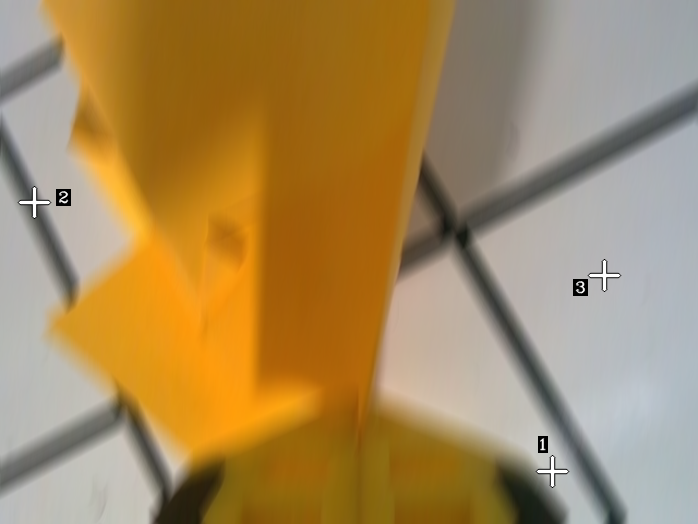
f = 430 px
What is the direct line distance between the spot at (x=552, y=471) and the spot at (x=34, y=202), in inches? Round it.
6
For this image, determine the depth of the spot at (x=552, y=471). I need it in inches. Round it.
4
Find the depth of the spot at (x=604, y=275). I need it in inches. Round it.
4
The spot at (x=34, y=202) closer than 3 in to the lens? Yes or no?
No.
